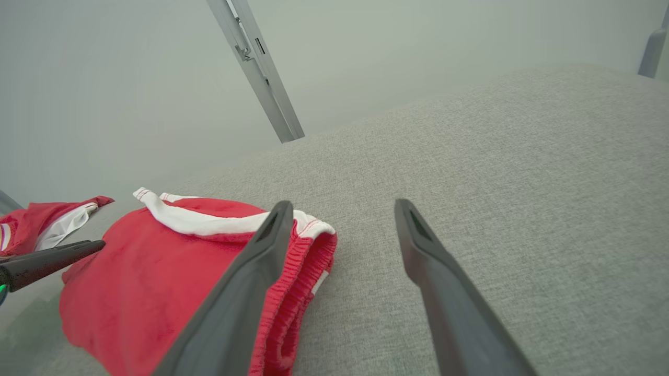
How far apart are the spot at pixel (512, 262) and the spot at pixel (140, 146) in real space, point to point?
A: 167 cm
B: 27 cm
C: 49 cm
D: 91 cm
D: 91 cm
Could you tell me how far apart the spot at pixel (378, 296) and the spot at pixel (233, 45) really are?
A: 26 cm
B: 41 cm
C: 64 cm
C: 64 cm
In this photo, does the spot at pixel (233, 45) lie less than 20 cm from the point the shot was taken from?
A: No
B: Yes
A: No
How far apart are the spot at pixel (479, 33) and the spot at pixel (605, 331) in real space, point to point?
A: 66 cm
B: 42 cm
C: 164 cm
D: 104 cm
A: 66 cm
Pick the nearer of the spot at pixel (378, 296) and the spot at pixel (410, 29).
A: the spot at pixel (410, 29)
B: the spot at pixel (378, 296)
B: the spot at pixel (378, 296)
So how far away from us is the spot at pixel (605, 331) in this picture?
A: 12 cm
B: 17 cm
A: 12 cm
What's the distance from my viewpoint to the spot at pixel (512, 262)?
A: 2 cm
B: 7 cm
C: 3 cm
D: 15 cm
D: 15 cm
